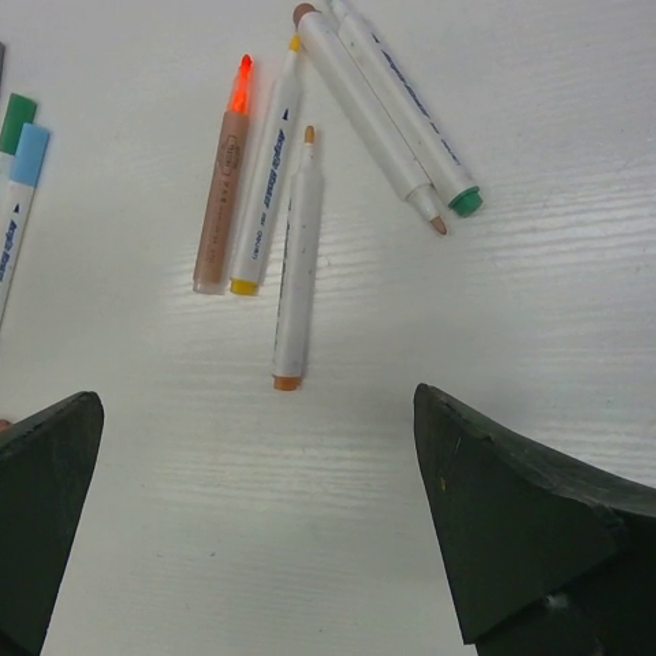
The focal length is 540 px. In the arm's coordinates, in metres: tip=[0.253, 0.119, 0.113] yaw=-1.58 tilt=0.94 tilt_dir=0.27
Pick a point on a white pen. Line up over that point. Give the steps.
White pen: pixel (267, 178)
Where the gripper would land: (337, 378)
Offset right in the picture: about -0.026 m
Offset up in the picture: about 0.086 m
Picture right, in the arm's axes = (cos(yaw), sin(yaw)) = (cos(-1.58), sin(-1.58)) = (-0.009, -1.000)
Picture up, in the arm's axes = (-sin(yaw), cos(yaw)) = (1.000, -0.009)
Move = offset right * picture right + offset up * picture up = -0.026 * (-0.009, -1.000) + 0.086 * (1.000, -0.009) = (0.086, 0.025) m
Target = tip + move = (0.253, 0.119) + (0.086, 0.025) = (0.339, 0.144) m
Length of the move = sqrt(0.086^2 + 0.025^2) = 0.090 m
Lined up before the move (within 0.02 m)? 0.090 >= 0.02, so no
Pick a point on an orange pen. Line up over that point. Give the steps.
Orange pen: pixel (209, 279)
Where the gripper would land: (337, 378)
Offset right in the picture: about -0.054 m
Offset up in the picture: about 0.045 m
Picture right, in the arm's axes = (cos(yaw), sin(yaw)) = (cos(-1.58), sin(-1.58)) = (-0.009, -1.000)
Picture up, in the arm's axes = (-sin(yaw), cos(yaw)) = (1.000, -0.009)
Move = offset right * picture right + offset up * picture up = -0.054 * (-0.009, -1.000) + 0.045 * (1.000, -0.009) = (0.045, 0.054) m
Target = tip + move = (0.253, 0.119) + (0.045, 0.054) = (0.298, 0.173) m
Length of the move = sqrt(0.045^2 + 0.054^2) = 0.070 m
Lined up before the move (within 0.02 m)? 0.070 >= 0.02, so no
